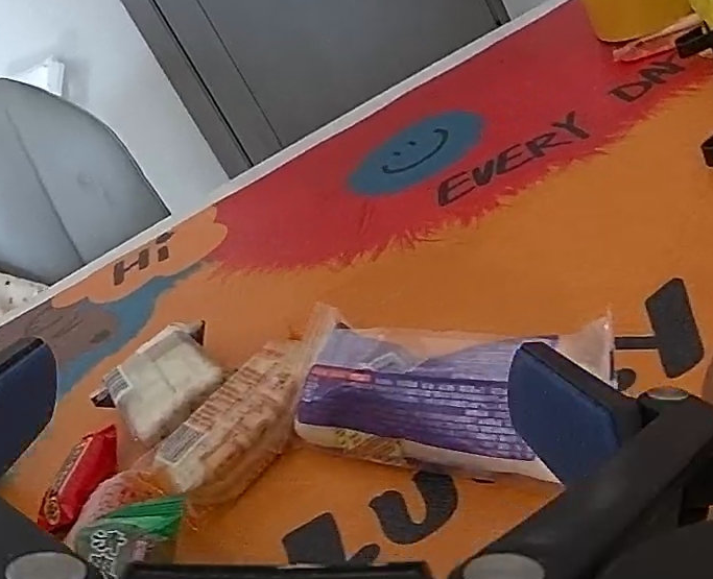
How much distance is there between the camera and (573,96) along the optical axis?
1.452 ft

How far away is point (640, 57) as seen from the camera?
1.431 ft

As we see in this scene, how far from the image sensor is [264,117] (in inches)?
78.48

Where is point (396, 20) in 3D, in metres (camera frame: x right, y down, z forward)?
(0.111, -0.698, 1.951)

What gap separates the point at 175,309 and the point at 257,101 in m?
1.588

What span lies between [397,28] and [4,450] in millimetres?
1987

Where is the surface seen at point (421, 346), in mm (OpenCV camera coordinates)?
(22, 19, 259)

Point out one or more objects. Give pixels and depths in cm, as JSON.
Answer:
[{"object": "biscuit pack", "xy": [230, 429], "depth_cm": 30.4}, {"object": "purple pack", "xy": [412, 397], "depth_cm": 25.5}]

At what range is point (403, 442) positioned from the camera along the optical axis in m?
0.263

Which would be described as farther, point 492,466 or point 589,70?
point 589,70

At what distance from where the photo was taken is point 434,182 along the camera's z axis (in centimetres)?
44.4

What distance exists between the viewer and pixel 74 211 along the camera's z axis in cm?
101.1

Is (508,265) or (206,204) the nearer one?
(508,265)

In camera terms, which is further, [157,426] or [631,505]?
[157,426]

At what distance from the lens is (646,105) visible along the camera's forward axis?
1.289 feet

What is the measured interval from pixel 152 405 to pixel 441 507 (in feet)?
0.489

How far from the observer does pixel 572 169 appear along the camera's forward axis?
383 millimetres

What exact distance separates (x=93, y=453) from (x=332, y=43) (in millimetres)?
1751
